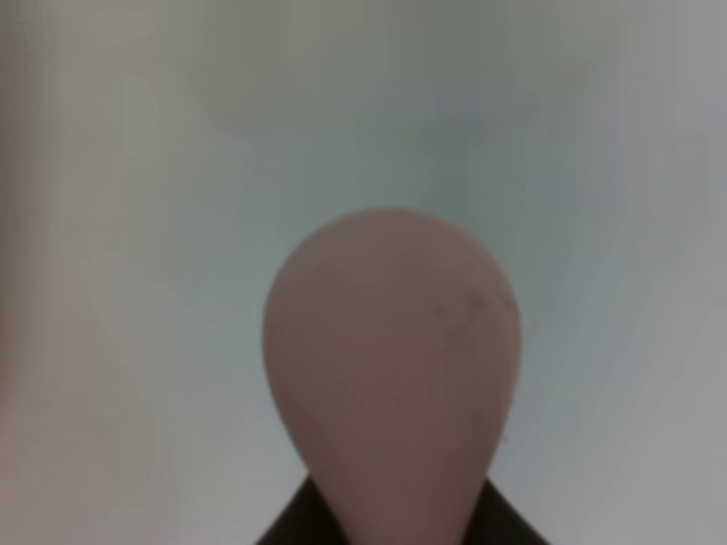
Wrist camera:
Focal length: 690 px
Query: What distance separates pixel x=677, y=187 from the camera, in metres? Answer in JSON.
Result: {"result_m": 0.304}
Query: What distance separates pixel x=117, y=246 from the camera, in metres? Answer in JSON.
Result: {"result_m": 0.292}
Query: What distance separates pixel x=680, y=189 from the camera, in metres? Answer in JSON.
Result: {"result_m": 0.304}
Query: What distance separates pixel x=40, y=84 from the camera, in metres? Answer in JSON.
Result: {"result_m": 0.285}
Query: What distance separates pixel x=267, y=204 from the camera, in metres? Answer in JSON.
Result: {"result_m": 0.294}
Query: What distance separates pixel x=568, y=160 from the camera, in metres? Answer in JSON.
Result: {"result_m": 0.300}
